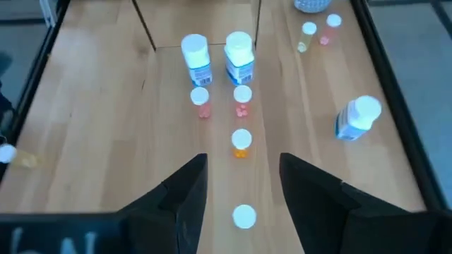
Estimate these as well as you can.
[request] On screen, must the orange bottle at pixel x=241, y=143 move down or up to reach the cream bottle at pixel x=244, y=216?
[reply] down
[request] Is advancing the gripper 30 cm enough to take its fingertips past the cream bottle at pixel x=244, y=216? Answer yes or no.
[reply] yes
